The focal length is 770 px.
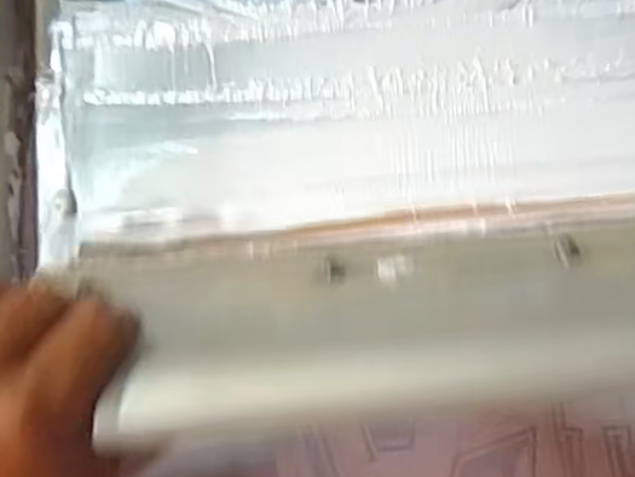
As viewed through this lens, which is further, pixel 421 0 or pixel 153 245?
pixel 421 0

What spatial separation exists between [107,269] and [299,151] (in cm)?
10.5

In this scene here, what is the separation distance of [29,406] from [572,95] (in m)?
0.279

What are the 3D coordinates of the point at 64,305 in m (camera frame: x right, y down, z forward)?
(-0.083, 0.024, 0.275)

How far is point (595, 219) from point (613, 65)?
9.3 centimetres

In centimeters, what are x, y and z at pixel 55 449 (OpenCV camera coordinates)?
(-8.1, 6.7, 25.4)

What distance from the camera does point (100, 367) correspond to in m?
0.270

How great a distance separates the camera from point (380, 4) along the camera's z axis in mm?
398

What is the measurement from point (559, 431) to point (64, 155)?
266 mm

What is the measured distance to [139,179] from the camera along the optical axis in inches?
15.16

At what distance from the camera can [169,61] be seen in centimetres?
39.8

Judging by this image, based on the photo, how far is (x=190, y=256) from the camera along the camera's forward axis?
34.4 centimetres

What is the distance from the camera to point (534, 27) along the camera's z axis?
1.267ft

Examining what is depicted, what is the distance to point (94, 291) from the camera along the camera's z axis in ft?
1.056

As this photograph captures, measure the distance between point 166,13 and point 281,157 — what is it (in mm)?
92

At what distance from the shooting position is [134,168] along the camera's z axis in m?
0.387

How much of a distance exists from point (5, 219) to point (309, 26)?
0.168 m

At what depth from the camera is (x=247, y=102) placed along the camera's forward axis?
1.283 ft

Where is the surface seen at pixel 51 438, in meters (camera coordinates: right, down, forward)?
(-0.082, 0.063, 0.252)
